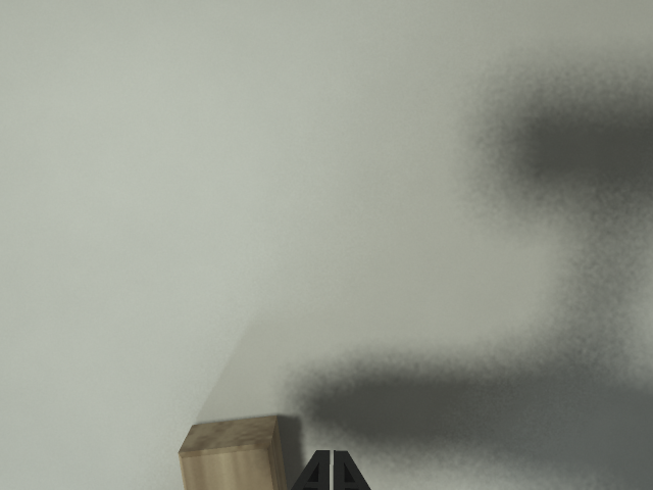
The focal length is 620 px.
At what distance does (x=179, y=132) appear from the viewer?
0.21 metres

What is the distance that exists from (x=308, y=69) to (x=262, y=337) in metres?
0.09

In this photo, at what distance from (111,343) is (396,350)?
3.95 inches

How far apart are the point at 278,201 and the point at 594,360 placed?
0.12 m

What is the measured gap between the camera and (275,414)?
0.22m

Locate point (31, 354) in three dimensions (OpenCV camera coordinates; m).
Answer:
(-0.104, 0.039, 0.221)

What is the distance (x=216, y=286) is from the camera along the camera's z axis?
0.22m

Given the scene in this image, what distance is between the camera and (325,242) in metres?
0.21

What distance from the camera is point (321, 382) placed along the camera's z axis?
0.728ft

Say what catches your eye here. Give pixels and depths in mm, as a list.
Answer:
- block (234, 455): 202 mm

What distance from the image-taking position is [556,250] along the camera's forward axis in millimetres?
214

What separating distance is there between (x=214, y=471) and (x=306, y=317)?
0.191 ft

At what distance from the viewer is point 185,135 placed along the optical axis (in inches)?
8.24

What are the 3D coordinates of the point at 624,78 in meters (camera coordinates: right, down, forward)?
(0.099, -0.055, 0.205)

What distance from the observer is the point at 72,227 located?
21.4 centimetres
